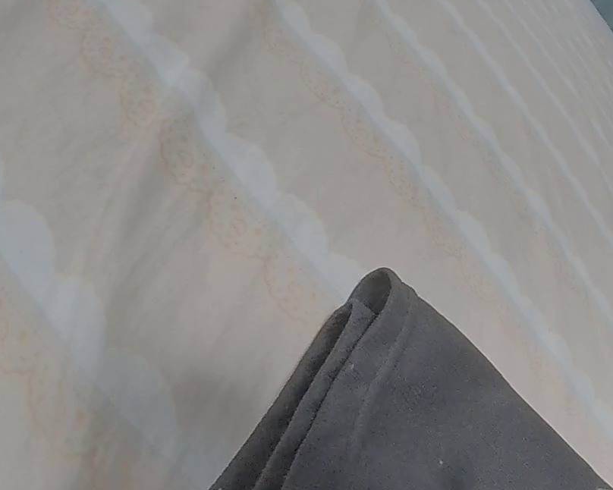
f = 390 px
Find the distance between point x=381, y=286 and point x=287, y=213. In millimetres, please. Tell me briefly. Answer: Roughly 44 millimeters.
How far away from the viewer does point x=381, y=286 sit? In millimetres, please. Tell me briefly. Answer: 148 millimeters or so.
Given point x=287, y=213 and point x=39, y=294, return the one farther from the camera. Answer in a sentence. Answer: Point x=287, y=213 is more distant.
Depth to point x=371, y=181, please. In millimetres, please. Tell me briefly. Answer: Looks like 170 millimeters.
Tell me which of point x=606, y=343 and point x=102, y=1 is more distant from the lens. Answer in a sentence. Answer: Point x=606, y=343 lies farther out.
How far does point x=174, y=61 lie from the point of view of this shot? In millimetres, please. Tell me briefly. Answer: Close to 151 millimeters.
